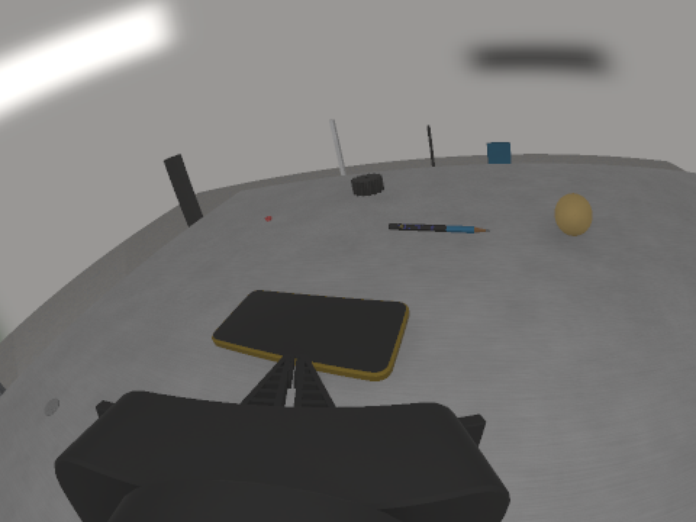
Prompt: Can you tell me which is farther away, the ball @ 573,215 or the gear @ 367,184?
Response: The gear

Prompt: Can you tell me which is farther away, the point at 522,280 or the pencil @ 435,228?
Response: The pencil @ 435,228

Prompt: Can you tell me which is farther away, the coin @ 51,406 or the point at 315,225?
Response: The point at 315,225

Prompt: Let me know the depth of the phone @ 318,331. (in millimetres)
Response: 216 mm

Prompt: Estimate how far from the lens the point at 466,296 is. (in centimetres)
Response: 23 cm

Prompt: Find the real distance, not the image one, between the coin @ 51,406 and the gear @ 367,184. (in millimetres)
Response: 496 mm

